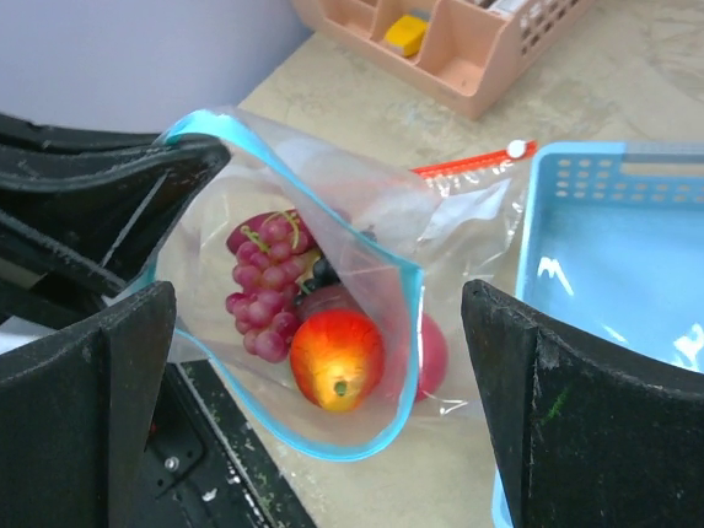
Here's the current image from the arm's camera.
### Under 20 cm from my fingertips to the blue basket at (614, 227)? Yes or no?
No.

### What's the left-right separation from the fingertips to the fruit at (336, 356)? Use cm.
0.9 cm right.

### 4 cm forward along the gripper axis — would that still leave it short of the fruit at (336, 356)? Yes or no?
No.

